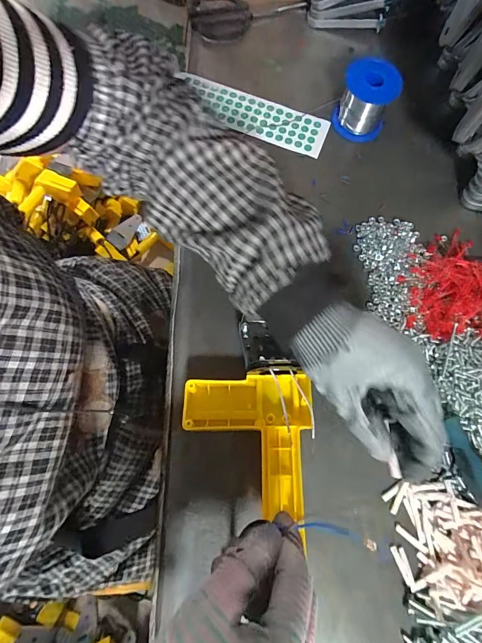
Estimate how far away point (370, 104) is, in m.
0.377
